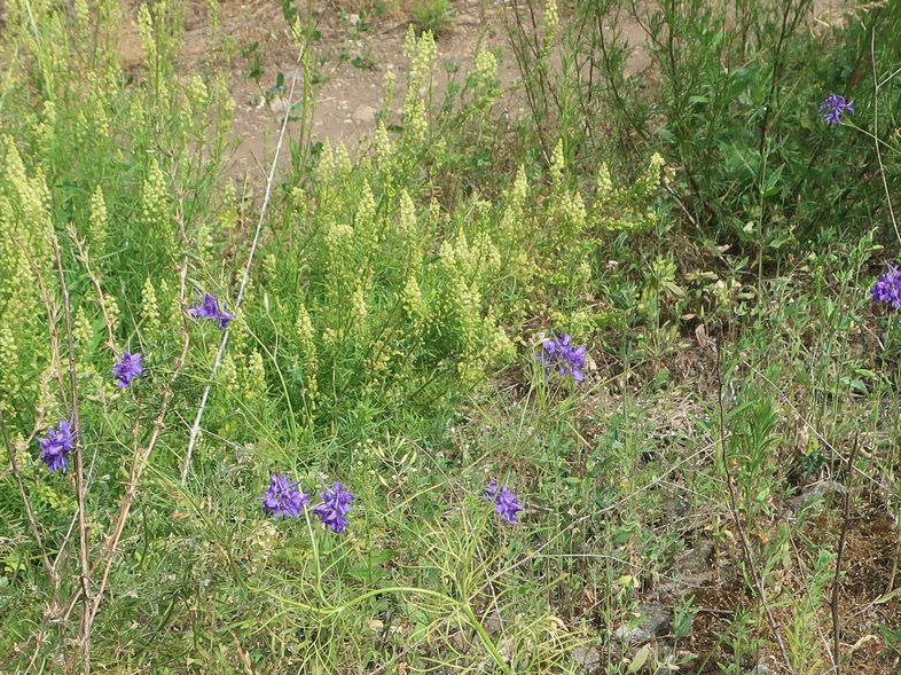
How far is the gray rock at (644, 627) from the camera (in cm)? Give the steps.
Opposite edges: (621, 644), (664, 608)
True size ≈ 13.1 cm
Apparent size = sqrt((664 - 621)^2 + (644 - 608)^2) = 56 px
Focal length ≈ 1200 px
Distance = focal length * true size / apparent size = 1200 * 13.1 / 56 = 280.7 cm
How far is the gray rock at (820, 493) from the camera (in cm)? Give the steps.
Opposite edges: (789, 504), (843, 484)
True size ≈ 14.9 cm
Apparent size = sqrt((843 - 789)^2 + (504 - 484)^2) = 58 px
Distance = focal length * true size / apparent size = 1200 * 14.9 / 58 = 308.3 cm
